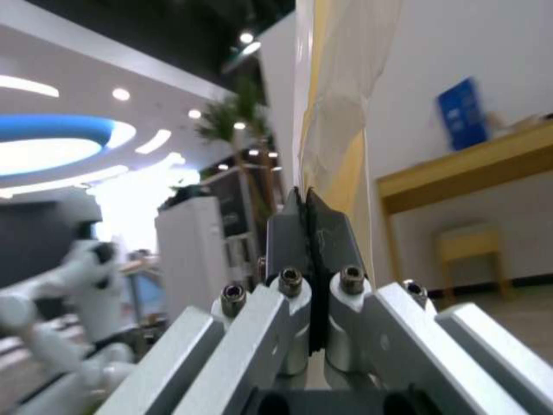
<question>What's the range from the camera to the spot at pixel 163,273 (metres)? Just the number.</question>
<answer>2.679</answer>
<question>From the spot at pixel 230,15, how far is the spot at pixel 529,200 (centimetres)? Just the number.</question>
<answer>471.3</answer>
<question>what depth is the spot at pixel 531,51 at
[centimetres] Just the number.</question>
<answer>183.4</answer>
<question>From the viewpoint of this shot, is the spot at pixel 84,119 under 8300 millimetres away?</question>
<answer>yes</answer>
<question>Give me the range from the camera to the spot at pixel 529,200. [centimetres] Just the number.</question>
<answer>189.2</answer>
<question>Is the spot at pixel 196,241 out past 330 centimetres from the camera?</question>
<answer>no</answer>
